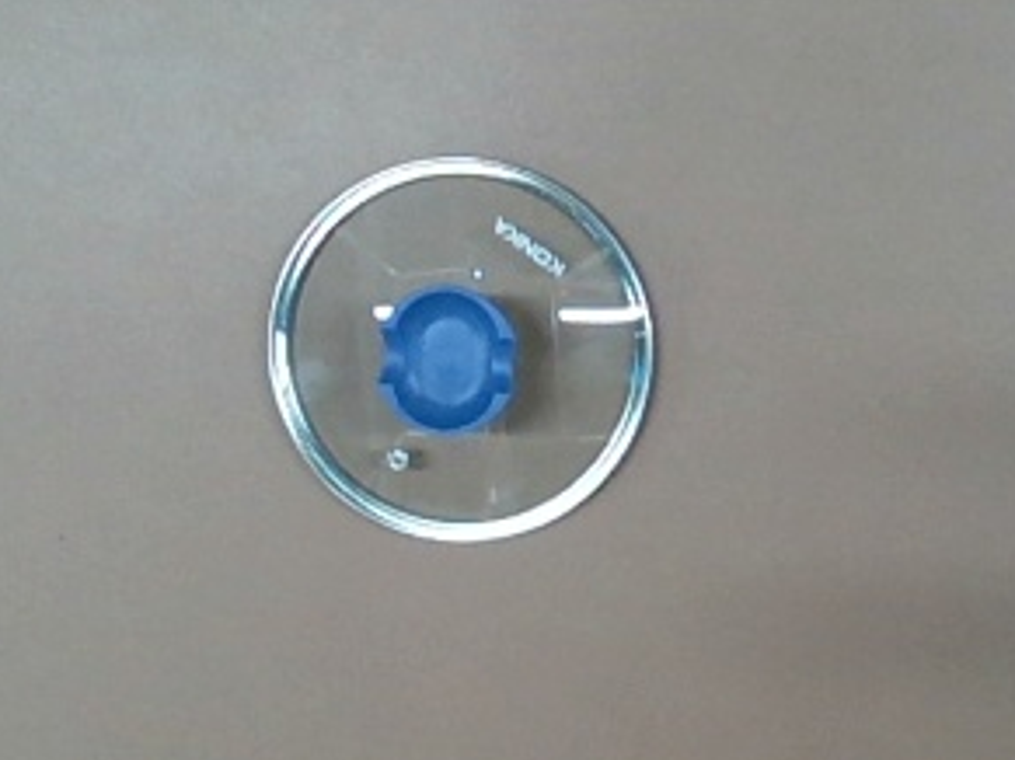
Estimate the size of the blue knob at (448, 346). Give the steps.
True size ≈ 6.0 cm
Opposite edges: (448, 287), (448, 434)
Size in the image = 434 - 287 = 147 px
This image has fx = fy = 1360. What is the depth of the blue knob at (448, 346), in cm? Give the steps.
Depth = focal length · true size / size in the image = 1360 · 6.0 / 147 = 55.5 cm
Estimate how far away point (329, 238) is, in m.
0.604
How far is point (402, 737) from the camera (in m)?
0.645
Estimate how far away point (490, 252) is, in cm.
60.3
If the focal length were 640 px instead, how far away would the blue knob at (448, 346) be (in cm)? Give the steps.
Depth = focal length · true size / size in the image = 640 · 6.0 / 147 = 26.1 cm
